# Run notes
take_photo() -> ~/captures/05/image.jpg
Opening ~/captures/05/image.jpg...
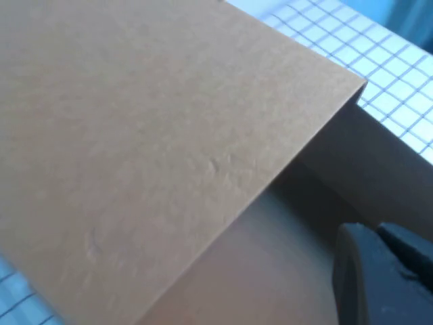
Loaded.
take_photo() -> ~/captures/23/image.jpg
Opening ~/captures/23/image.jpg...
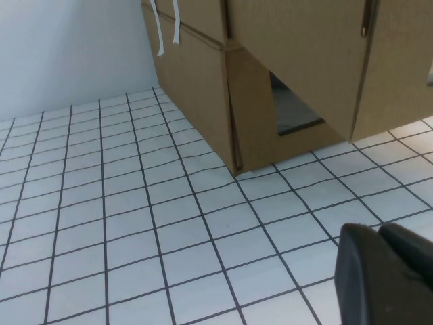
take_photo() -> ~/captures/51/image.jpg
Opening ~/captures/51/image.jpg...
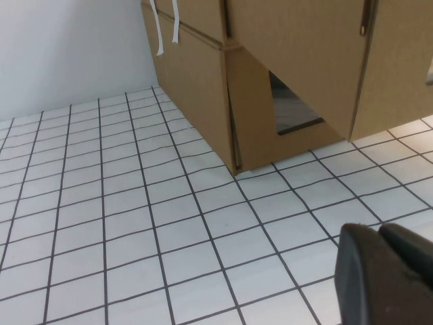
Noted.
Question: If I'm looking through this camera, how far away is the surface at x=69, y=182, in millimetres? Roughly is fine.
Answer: roughly 506 mm

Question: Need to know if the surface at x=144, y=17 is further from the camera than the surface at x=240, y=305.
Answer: yes

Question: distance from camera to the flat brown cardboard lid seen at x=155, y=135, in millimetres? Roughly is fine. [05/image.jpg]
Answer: roughly 294 mm

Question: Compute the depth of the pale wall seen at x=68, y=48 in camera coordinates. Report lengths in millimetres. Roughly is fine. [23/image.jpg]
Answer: roughly 669 mm

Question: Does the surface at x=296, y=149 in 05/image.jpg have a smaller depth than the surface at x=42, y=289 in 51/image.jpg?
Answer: yes

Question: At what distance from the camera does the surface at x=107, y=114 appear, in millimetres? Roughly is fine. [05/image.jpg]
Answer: roughly 304 mm

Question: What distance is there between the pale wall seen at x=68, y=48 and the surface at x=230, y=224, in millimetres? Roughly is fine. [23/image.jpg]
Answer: roughly 452 mm

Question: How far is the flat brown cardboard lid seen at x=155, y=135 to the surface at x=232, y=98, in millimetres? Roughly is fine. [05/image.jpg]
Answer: roughly 67 mm

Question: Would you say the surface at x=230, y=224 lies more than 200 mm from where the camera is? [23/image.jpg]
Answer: yes

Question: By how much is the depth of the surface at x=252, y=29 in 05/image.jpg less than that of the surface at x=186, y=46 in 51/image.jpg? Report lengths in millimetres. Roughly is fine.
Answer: 108 mm

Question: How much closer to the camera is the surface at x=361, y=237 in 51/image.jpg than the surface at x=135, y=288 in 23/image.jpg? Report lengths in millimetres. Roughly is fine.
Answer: 232 mm

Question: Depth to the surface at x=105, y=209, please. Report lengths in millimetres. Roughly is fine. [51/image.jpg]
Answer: roughly 441 mm

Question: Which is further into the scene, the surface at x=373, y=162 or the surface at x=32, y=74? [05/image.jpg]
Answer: the surface at x=373, y=162

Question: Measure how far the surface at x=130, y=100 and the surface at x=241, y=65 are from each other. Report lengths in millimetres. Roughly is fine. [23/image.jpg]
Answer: roughly 374 mm

